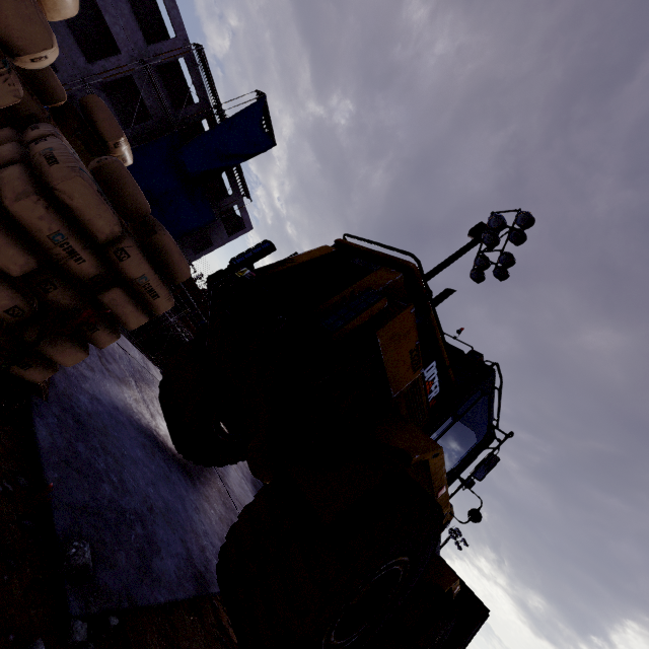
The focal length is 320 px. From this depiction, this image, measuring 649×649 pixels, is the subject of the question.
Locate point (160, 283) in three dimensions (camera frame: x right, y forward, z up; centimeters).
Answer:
(-108, 214, 27)

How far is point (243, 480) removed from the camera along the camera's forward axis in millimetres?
7547

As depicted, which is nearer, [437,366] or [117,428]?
[117,428]

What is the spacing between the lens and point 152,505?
277 centimetres

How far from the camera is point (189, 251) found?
32906 millimetres

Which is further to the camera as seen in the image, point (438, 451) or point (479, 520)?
point (479, 520)

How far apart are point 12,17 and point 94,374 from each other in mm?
3111

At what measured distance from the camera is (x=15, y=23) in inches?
45.5

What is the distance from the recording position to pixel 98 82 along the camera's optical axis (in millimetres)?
21625

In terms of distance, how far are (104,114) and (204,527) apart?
4020 millimetres

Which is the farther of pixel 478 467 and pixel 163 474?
pixel 478 467

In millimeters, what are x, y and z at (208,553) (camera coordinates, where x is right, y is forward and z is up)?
(-1138, 3180, -2241)

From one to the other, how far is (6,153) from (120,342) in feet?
13.3

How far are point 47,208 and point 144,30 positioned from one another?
110 ft

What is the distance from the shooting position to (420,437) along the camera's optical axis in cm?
275

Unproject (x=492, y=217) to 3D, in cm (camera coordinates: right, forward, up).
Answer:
(524, 1012, 334)

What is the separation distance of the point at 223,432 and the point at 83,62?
28045 millimetres

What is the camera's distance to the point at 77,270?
178cm

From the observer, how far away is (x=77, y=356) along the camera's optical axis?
203 centimetres

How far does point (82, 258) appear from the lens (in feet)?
5.75

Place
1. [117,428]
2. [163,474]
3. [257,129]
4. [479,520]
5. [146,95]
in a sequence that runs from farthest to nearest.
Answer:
1. [257,129]
2. [146,95]
3. [479,520]
4. [163,474]
5. [117,428]

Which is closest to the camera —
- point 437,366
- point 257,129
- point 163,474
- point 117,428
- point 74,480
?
point 74,480

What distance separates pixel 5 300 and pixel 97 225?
1.93 ft
